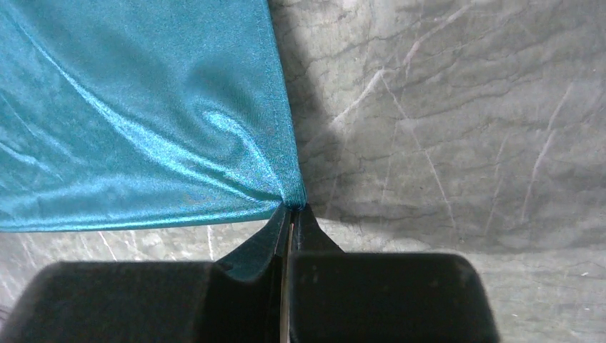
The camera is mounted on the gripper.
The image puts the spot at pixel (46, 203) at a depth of 0.269 meters.
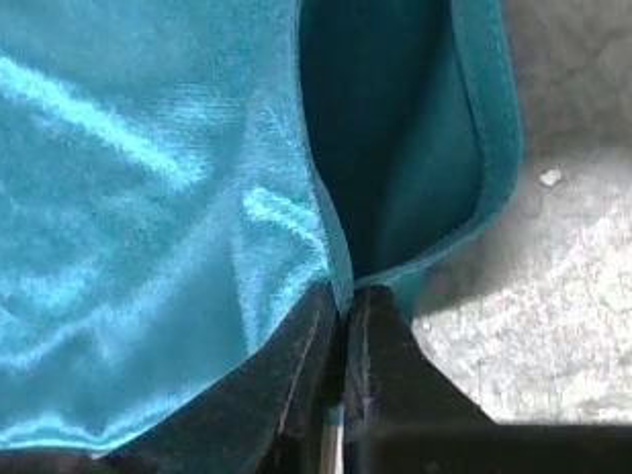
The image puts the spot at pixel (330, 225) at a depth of 0.182 meters.
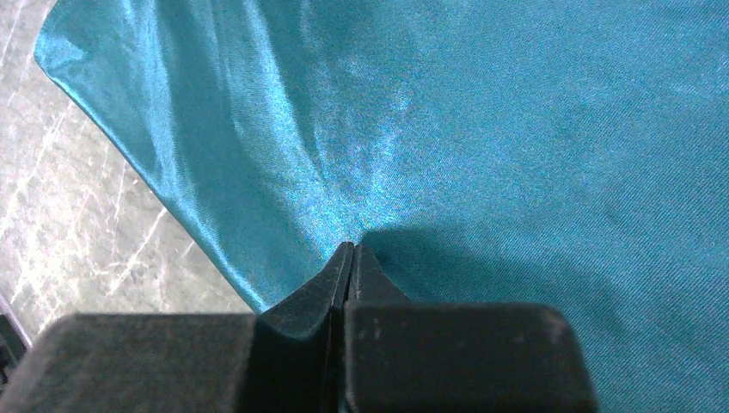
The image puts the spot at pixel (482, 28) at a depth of 0.128 meters.
